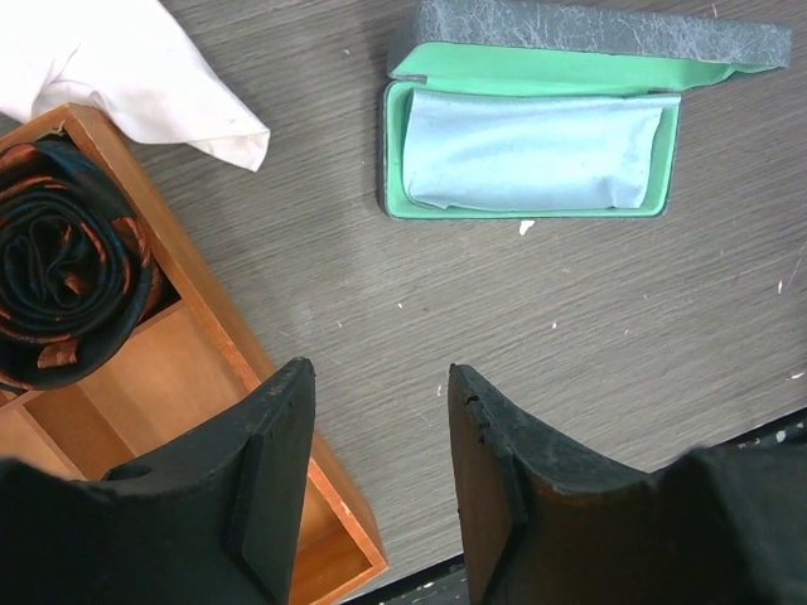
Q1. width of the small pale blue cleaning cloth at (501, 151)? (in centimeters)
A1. roughly 5.8 centimetres

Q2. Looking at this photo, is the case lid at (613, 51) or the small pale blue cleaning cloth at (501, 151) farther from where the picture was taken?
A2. the small pale blue cleaning cloth

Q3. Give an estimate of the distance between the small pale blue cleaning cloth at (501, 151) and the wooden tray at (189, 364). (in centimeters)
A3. roughly 19.7 centimetres

